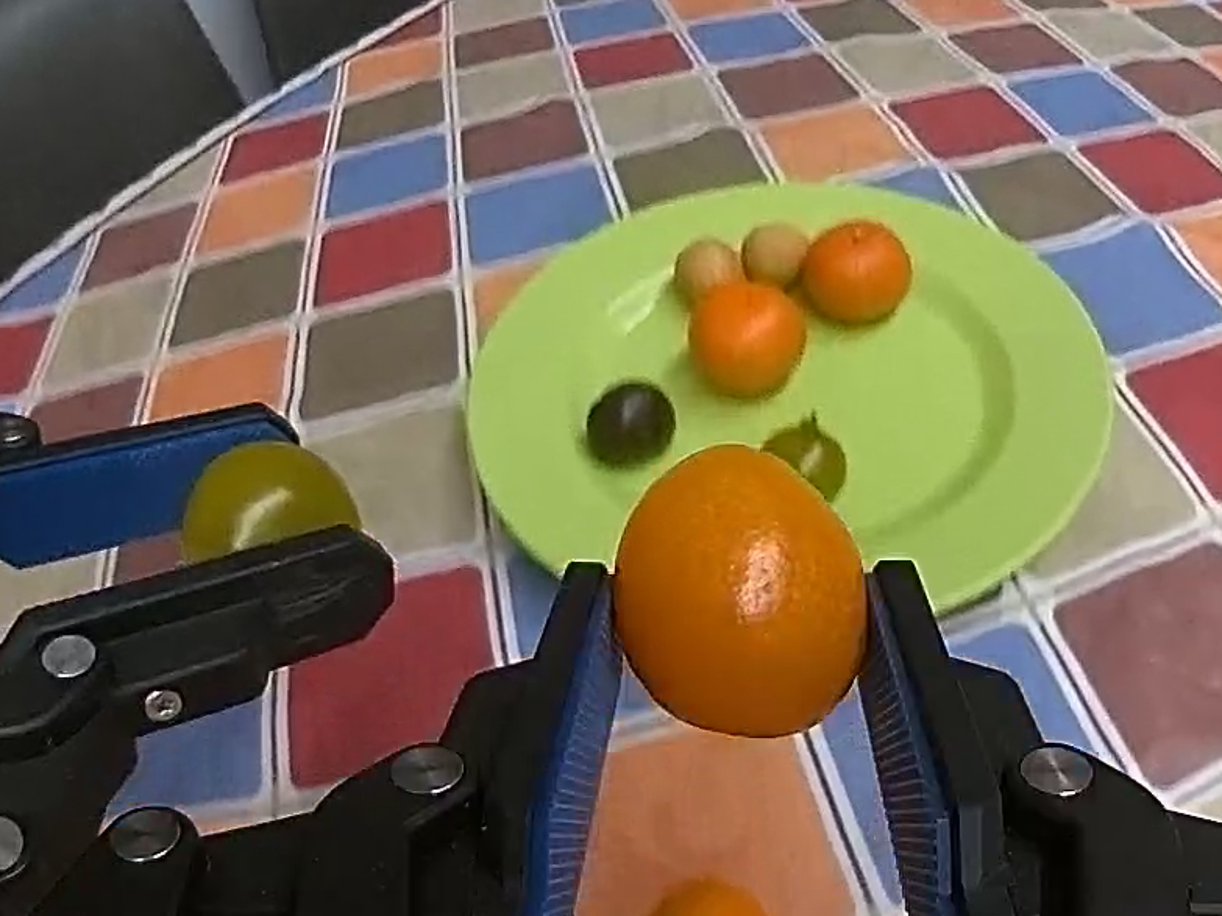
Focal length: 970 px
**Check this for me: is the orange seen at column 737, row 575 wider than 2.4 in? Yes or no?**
no

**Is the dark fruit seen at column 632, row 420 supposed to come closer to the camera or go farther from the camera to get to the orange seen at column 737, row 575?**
closer

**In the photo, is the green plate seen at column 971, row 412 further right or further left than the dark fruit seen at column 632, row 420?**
right

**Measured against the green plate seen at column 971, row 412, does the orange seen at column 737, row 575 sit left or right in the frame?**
left

